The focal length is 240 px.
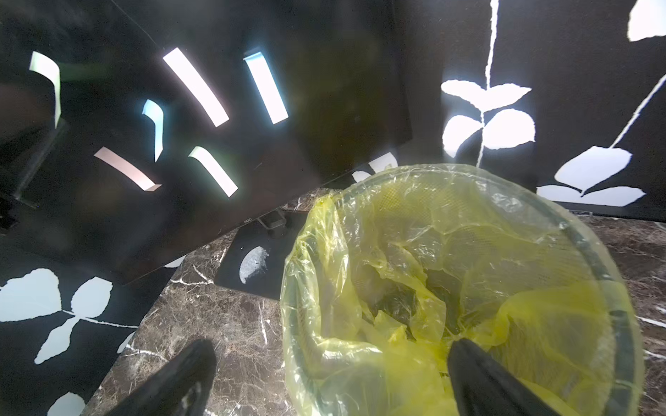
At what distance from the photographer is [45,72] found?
231 mm

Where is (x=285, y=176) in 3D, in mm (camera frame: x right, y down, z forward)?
(-74, -45, 370)

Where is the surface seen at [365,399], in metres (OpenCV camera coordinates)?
(0.022, 0.124, 0.163)

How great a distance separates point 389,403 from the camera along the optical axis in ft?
0.562

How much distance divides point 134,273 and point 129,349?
0.252 meters

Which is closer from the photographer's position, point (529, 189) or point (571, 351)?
point (571, 351)

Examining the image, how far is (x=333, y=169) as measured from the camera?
1.265 ft

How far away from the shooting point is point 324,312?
22.8 centimetres

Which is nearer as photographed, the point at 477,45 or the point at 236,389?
the point at 477,45

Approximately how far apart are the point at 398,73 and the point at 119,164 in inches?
14.66

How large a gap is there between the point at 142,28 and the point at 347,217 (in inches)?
10.24

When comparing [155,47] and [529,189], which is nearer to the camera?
[155,47]

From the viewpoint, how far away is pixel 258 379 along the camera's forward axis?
437 mm

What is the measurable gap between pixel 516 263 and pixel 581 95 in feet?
0.924

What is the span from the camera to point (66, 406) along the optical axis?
0.497m

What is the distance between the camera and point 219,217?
1.305 feet

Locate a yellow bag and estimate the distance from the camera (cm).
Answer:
(543, 204), 19.7 cm

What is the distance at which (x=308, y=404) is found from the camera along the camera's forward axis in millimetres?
160
